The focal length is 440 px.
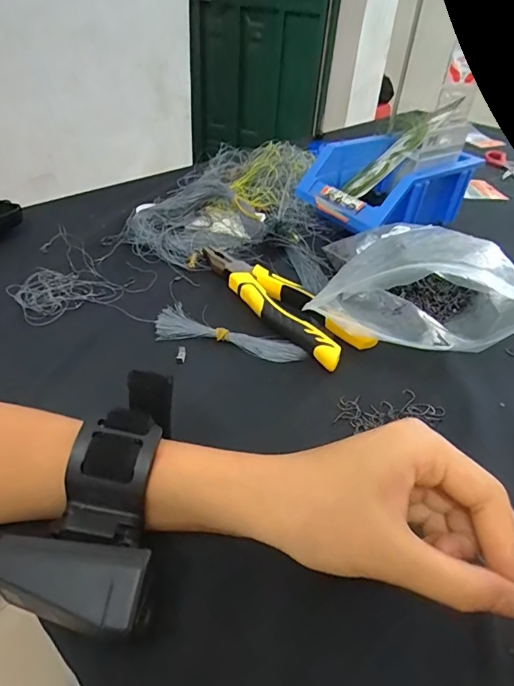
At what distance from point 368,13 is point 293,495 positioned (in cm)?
234.3

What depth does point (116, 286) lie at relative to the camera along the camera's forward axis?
15.94 inches

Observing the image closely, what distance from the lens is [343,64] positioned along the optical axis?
207.3 centimetres

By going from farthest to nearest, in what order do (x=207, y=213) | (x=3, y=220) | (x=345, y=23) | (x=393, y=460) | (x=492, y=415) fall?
(x=345, y=23) → (x=207, y=213) → (x=3, y=220) → (x=492, y=415) → (x=393, y=460)

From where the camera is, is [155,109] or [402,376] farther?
[155,109]

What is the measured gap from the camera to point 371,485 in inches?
7.06

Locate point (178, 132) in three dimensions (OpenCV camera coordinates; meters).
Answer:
(-0.268, -0.715, 1.514)

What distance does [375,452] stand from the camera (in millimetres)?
186

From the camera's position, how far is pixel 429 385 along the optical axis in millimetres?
334

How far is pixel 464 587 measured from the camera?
16.8 cm

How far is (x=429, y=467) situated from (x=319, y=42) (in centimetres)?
232.6

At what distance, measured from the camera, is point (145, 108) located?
1427mm

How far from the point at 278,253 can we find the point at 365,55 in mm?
2079

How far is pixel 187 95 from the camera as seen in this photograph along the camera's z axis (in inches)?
56.74

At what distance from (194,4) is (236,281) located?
2276 millimetres

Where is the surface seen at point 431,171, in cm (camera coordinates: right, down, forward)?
(18.7, -18.4, 47.7)

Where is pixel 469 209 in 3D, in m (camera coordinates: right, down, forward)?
(0.303, -0.190, 0.633)

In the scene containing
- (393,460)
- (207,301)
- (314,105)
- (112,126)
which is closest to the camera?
(393,460)

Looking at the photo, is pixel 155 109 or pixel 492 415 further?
pixel 155 109

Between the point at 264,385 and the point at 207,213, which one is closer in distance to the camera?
the point at 264,385

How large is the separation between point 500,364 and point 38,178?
144.4cm

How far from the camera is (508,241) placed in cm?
54.4

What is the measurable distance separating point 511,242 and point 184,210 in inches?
15.60
